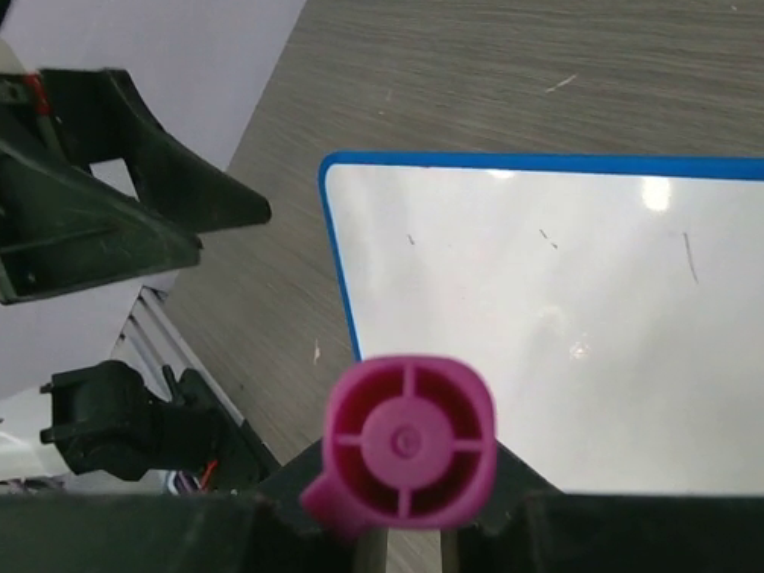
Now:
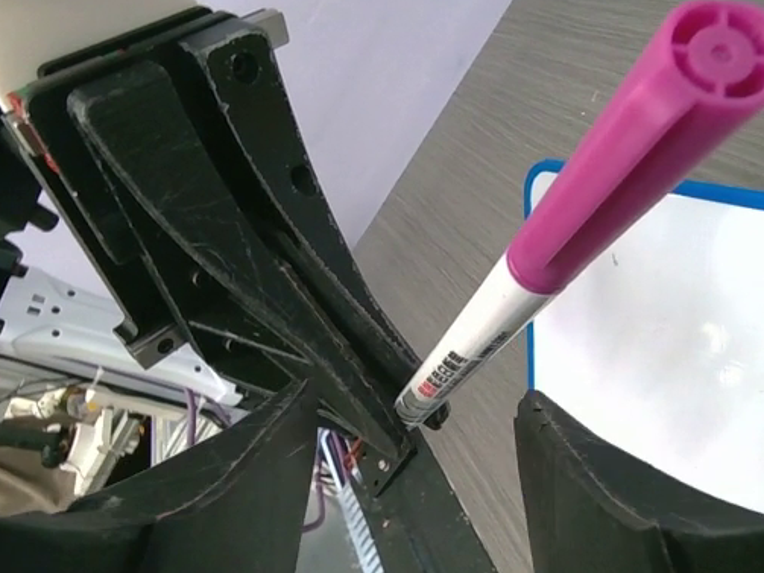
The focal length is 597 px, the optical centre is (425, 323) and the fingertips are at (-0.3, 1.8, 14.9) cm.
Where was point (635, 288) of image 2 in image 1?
[435, 263]
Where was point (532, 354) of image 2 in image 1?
[357, 348]
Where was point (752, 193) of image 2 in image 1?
[518, 157]
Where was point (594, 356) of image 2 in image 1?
[411, 333]
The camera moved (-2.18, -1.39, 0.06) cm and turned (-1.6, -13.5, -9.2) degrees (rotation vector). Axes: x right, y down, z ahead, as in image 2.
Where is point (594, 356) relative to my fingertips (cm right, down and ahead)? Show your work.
Match in image 1: (411, 333)
Lens distortion: small
With the camera's turn undone = (411, 333) rotated by (1.6, 13.5, 9.2) degrees = (553, 325)
Parallax in x = 553 − 594 = -41 px
Pixels from centre = 553 − 425 = 128 px
Depth = (focal length × move right − pixels from centre × move ahead) / parallax = (597 × (-2.18) − 128 × 0.06) / (-41) = (-1301.46 − 7.68) / (-41) = -1309.14 / (-41) = 31.9 cm
Right of the camera = (x − centre x) × depth / focal length = (594 − 425) × 31.9 / 597 = 9.0 cm
Down from the camera = (y − centre y) × depth / focal length = (356 − 323) × 31.9 / 597 = 1.8 cm
From the fingertips = (right, down, depth) − fingertips = (9.0, 1.8, 31.9) − (-0.3, 1.8, 14.9) = (9.3, 0.0, 17.0) cm
Is that point where the fingertips would close? no
